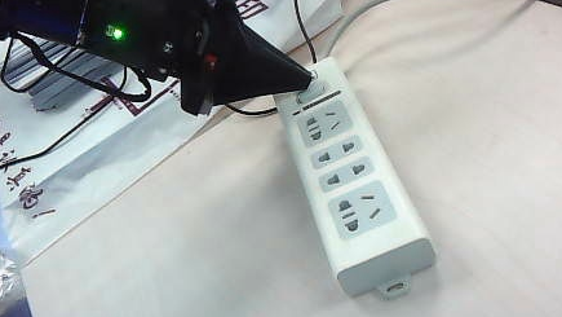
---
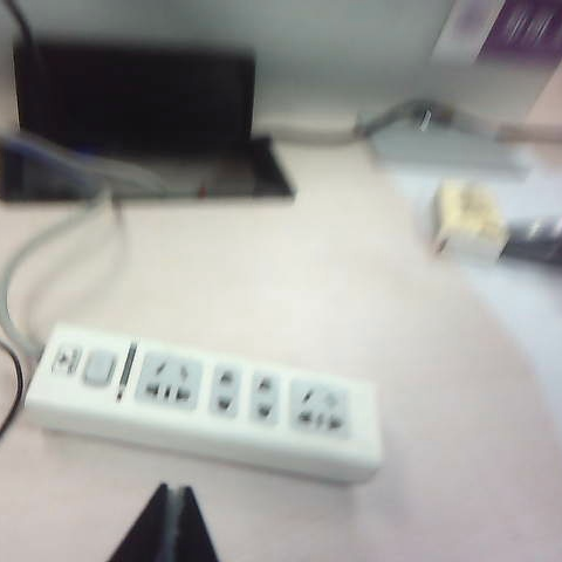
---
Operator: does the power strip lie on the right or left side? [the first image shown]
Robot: right
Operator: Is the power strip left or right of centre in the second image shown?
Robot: left
